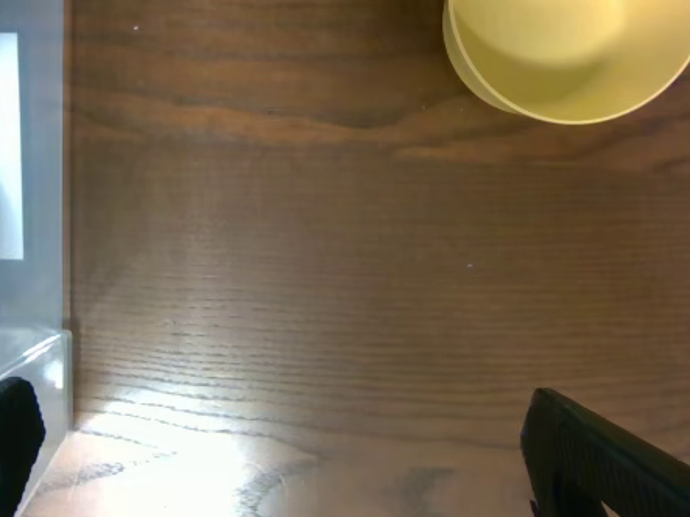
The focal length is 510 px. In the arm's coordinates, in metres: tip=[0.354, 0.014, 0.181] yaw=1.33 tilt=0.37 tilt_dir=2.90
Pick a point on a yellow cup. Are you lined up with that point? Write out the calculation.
Yellow cup: at (575, 35)
Going straight down, the gripper lands at: (274, 283)
Error right in the image ≈ 0.161 m
Error up in the image ≈ 0.137 m
Image right, in the arm's axes = (cos(yaw), sin(yaw)) = (cos(1.33), sin(1.33)) = (0.238, 0.971)
Image up, in the arm's axes = (-sin(yaw), cos(yaw)) = (-0.971, 0.238)
Move = error right · image right + error up · image up = 0.161 · (0.238, 0.971) + 0.137 · (-0.971, 0.238) = (-0.095, 0.189) m
New position = tip + move = (0.354, 0.014) + (-0.095, 0.189) = (0.259, 0.203) m
Length of the move = √((-0.095)² + 0.189²) = 0.212 m
Lined up (within 0.02 m)? 0.212 ≥ 0.02, so no
